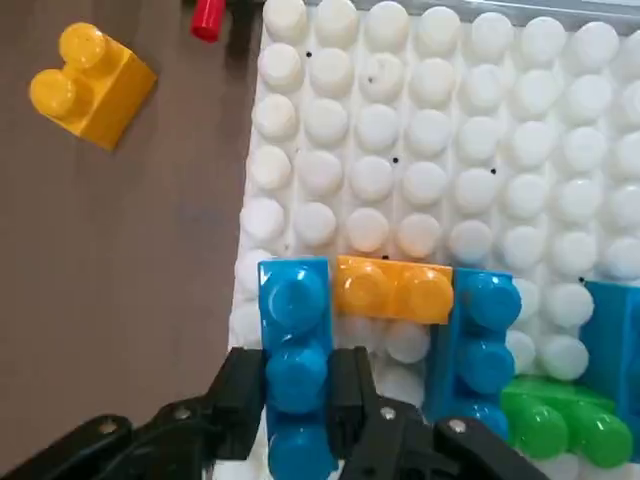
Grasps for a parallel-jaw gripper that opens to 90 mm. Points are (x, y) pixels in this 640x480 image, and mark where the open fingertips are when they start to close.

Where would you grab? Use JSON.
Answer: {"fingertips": [[55, 135], [138, 39]]}

